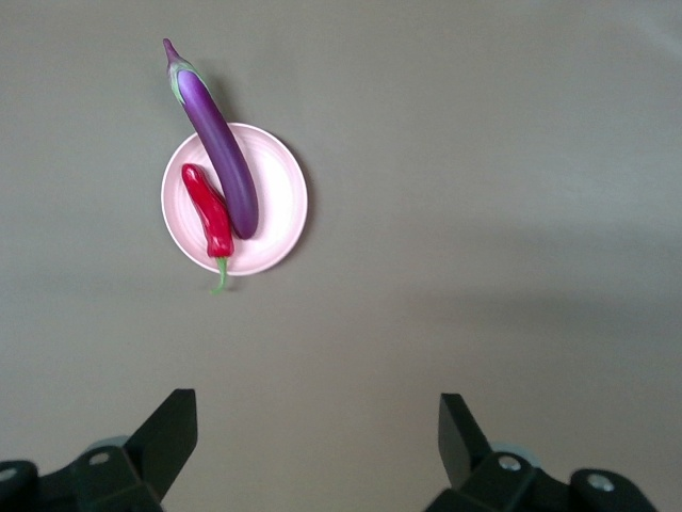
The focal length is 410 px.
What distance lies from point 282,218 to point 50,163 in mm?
348

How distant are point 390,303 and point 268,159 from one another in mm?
254

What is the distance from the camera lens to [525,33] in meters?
0.51

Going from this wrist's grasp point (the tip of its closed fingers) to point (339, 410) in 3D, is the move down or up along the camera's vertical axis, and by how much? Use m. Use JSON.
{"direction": "down", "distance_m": 0.154}

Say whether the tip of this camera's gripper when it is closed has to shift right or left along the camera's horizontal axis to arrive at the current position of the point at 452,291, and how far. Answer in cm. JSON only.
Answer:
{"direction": "right", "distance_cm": 15.6}

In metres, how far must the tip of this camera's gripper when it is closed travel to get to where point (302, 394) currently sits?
0.46

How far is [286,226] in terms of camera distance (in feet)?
1.82

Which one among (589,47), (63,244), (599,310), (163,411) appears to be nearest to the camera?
(163,411)

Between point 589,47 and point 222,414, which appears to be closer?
point 589,47

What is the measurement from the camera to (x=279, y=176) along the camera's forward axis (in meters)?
0.55

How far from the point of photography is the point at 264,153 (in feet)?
1.79

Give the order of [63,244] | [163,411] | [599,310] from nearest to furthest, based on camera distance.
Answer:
[163,411] < [599,310] < [63,244]

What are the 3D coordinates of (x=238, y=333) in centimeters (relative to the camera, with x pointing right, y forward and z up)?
(-15.3, 59.5, -10.5)

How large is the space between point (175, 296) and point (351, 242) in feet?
0.88

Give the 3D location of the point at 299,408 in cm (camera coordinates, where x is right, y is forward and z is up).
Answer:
(-6.5, 60.1, -21.5)

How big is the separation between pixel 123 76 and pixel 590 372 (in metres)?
0.75

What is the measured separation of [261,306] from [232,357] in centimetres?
9.0

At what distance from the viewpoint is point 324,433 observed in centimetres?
60.3

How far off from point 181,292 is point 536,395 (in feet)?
1.71

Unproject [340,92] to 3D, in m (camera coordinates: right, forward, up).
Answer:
(-0.005, 0.537, 0.219)

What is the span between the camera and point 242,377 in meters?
0.60

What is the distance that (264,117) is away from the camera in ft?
1.80

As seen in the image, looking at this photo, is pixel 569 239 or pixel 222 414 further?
pixel 222 414

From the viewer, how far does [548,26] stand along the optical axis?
50.4cm

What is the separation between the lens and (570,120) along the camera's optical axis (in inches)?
20.31

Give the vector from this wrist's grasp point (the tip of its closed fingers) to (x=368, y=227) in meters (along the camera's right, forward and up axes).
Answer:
(0.042, 0.393, 0.106)

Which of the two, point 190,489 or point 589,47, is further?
point 190,489
